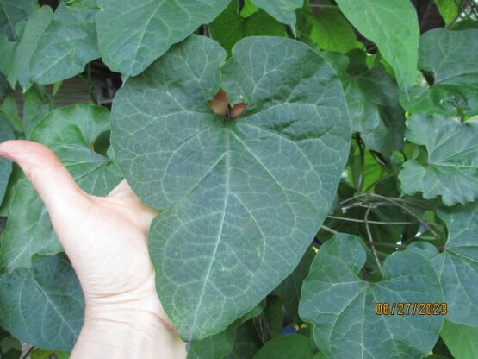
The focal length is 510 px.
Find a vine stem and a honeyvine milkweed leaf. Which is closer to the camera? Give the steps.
Vine stem: pixel (398, 205), depth ≈ 42.0 cm
Honeyvine milkweed leaf: pixel (230, 170), depth ≈ 30.7 cm
Depths: 30.7 < 42.0
Closer: honeyvine milkweed leaf
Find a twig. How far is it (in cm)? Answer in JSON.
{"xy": [370, 222], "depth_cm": 41.5}
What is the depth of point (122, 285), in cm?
32.3
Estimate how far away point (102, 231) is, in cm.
31.8
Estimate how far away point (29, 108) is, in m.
0.46
